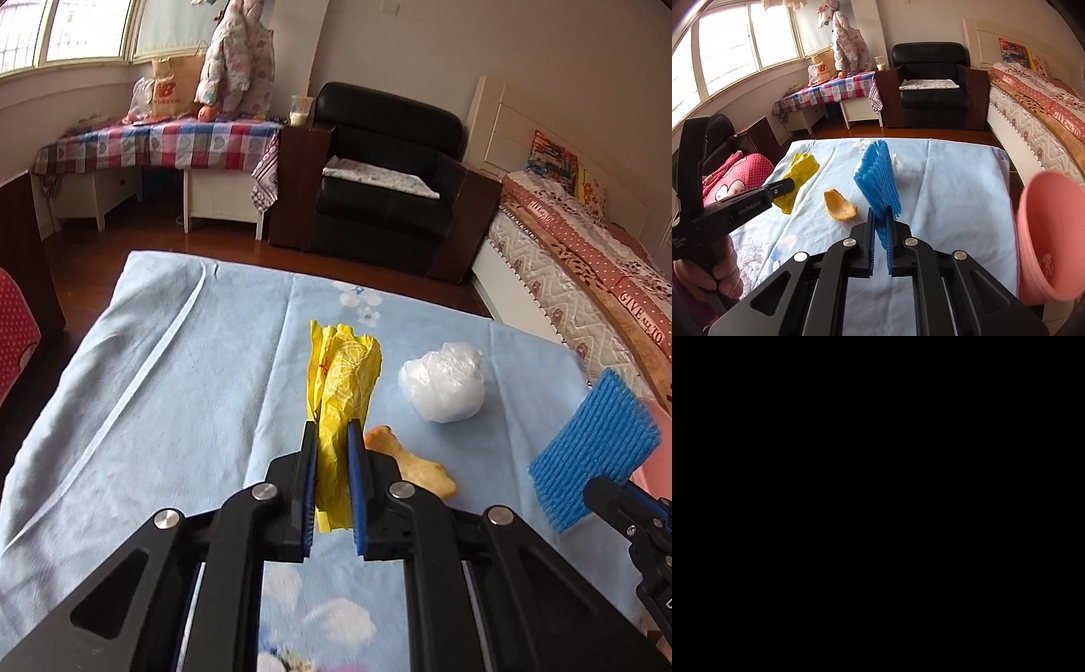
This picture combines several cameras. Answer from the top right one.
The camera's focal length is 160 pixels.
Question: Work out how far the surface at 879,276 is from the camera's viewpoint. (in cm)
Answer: approx. 15.6 cm

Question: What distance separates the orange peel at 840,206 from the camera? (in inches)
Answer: approx. 9.3 in

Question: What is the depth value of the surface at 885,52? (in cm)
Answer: approx. 146.5 cm

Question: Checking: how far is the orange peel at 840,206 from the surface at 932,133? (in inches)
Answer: approx. 47.5 in

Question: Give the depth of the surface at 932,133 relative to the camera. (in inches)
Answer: approx. 50.0 in

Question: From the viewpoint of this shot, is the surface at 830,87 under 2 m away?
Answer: yes

